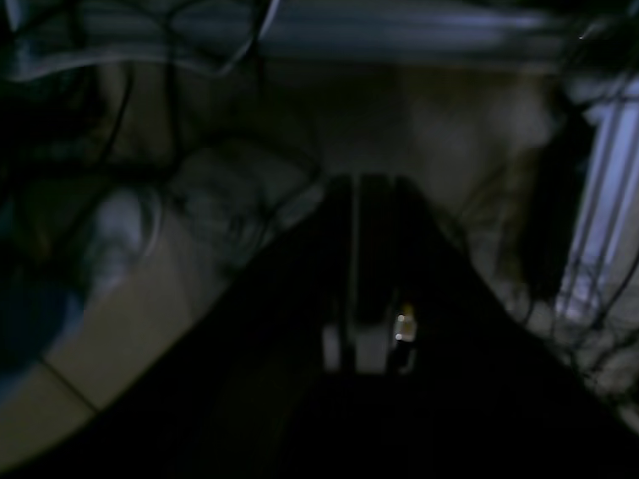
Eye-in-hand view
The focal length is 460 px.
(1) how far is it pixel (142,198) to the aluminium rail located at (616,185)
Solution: ~74.6 centimeters.
